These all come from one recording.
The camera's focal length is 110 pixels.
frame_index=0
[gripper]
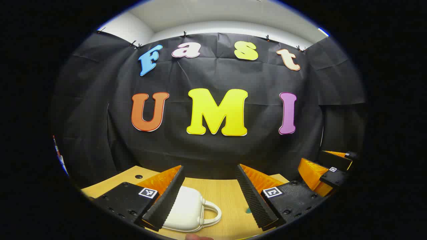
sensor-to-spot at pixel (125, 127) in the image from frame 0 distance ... 24.1 inches.
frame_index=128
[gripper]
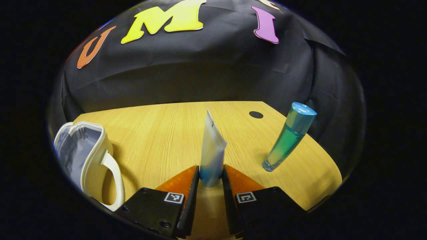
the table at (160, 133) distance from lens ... 10.0 inches.
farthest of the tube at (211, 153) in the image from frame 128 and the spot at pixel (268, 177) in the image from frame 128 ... The spot at pixel (268, 177) in the image from frame 128.
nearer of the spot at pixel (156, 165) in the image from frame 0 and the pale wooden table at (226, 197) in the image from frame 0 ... The pale wooden table at (226, 197) in the image from frame 0.
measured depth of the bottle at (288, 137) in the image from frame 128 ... 4.5 inches.
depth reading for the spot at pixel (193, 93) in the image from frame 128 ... 16.1 inches.
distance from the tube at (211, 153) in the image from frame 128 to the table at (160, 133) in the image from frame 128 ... 8.0 inches.
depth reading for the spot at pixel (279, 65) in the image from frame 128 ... 15.2 inches.
